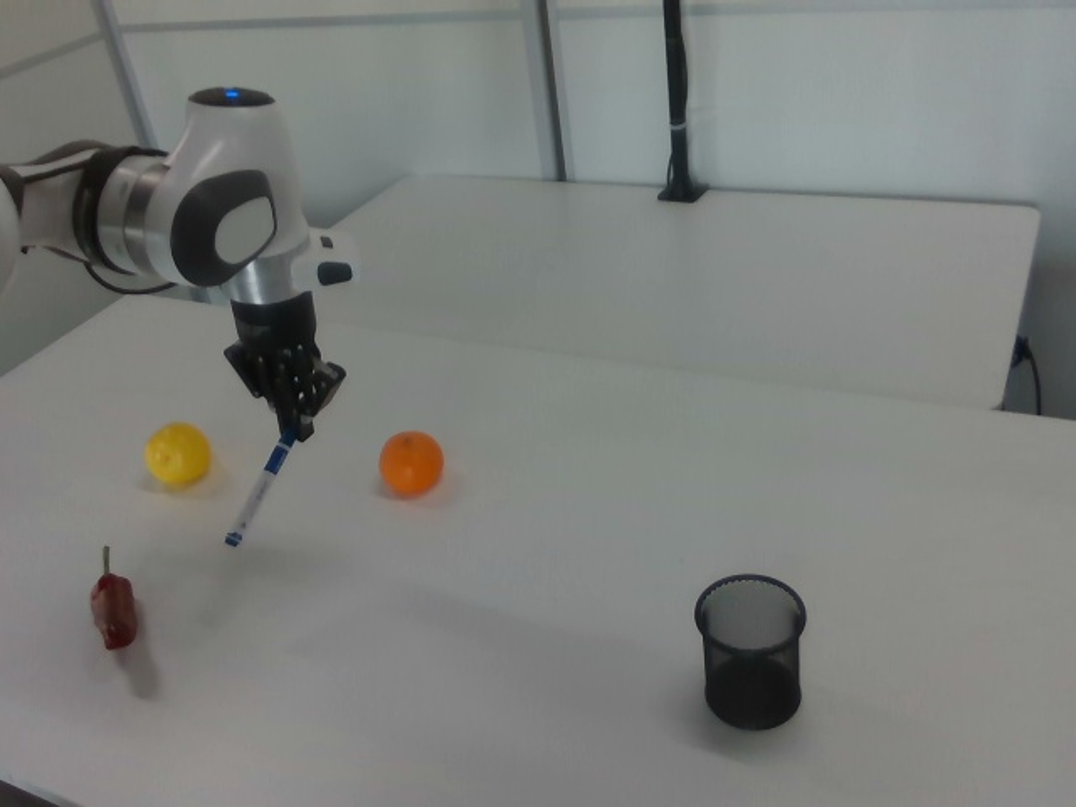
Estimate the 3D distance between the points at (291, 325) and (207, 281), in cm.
13.9
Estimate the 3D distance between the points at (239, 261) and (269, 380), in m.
0.21
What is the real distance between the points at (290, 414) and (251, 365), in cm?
6.5
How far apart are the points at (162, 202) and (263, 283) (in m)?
0.14
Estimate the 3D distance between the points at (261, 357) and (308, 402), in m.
0.06
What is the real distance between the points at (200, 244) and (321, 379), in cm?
22.1
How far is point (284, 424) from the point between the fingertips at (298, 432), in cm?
1.8
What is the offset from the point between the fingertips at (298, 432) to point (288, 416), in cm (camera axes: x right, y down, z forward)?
-0.9, -1.8, -0.8
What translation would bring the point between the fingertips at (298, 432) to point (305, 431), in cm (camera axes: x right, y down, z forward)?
1.1, -0.2, -1.8
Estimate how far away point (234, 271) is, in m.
0.84
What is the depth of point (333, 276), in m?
0.95
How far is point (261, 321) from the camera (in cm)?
95.2
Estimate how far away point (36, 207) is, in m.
0.79
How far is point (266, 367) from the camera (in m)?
1.01
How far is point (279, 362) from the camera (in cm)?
99.4
